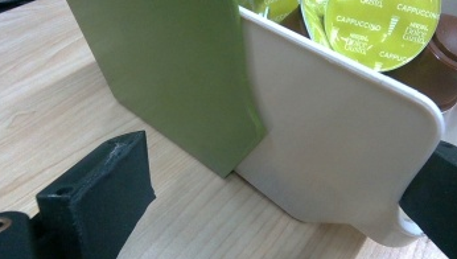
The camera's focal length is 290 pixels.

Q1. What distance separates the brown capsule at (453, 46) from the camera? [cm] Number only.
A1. 13.5

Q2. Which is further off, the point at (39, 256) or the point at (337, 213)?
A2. point at (337, 213)

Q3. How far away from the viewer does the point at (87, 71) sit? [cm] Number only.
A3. 26.8

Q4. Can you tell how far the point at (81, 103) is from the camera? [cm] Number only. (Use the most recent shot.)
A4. 24.1

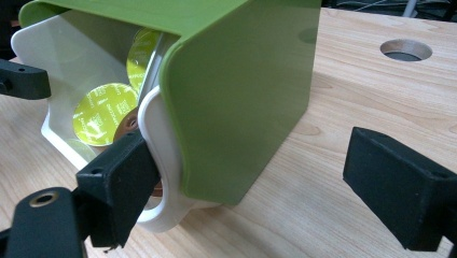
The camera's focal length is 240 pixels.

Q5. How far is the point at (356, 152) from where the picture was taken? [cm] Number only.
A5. 8.8

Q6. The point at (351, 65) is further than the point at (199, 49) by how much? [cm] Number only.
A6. 18.0

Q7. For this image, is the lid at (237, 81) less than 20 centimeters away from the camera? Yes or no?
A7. yes

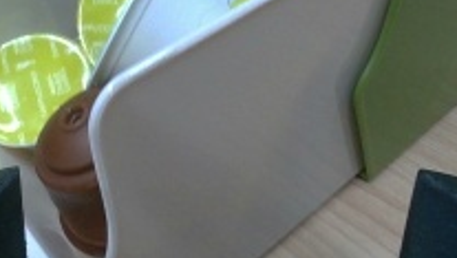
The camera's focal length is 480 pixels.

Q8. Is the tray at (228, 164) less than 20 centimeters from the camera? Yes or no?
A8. yes

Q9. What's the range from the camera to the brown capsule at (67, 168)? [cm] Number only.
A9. 12.1

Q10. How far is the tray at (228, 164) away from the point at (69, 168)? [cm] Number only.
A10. 4.3

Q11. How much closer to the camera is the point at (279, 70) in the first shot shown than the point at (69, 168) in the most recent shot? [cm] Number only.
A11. 3.5

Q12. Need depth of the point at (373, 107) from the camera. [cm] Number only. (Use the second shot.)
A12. 21.4

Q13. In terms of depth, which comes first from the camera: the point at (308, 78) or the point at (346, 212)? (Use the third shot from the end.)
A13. point at (308, 78)

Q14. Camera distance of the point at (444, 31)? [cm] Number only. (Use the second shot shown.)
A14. 28.1

